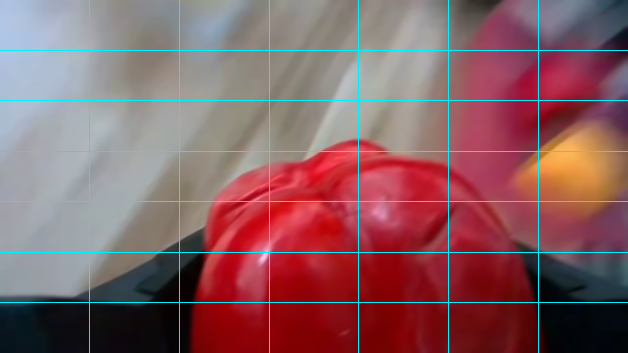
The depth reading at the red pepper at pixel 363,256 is 6.1 centimetres.
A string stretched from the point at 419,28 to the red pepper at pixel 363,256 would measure 38.1 centimetres.
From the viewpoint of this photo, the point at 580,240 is 34.8 centimetres away.
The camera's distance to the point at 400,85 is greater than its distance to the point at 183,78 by 8.2 centimetres.
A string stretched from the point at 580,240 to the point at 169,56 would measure 45.2 centimetres.
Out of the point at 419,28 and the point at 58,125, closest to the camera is the point at 58,125.
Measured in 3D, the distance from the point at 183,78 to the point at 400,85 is 21.0 centimetres.
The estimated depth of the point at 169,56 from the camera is 25.0 centimetres.
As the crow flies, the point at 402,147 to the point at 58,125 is 27.2 centimetres.
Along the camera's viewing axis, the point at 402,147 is 30.5 centimetres out.
